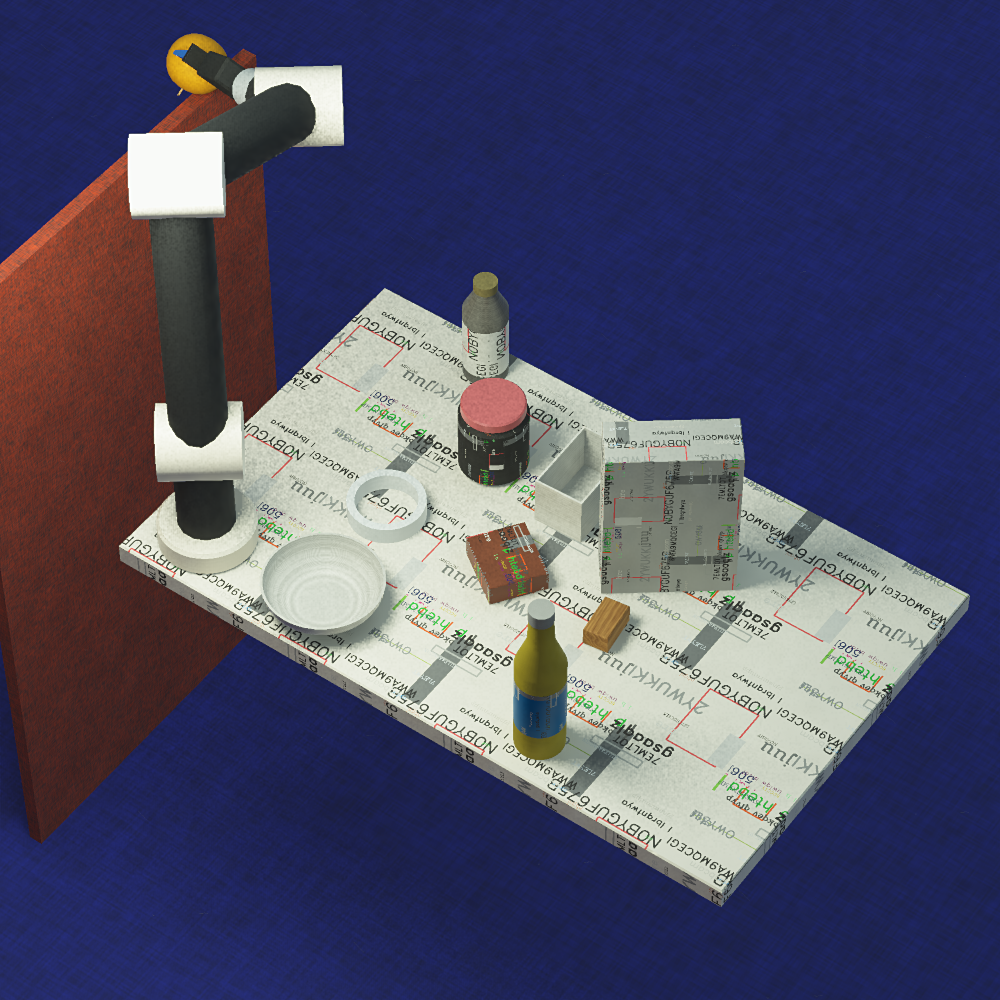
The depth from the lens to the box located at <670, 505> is 14.5 feet.
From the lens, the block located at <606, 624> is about 14.7 feet away.
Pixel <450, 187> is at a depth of 19.8 feet.
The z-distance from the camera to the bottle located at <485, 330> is 15.4 feet.
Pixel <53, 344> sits 15.2 feet from the camera.
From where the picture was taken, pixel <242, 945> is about 16.8 feet away.
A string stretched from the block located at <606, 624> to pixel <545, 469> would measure 0.7 feet.
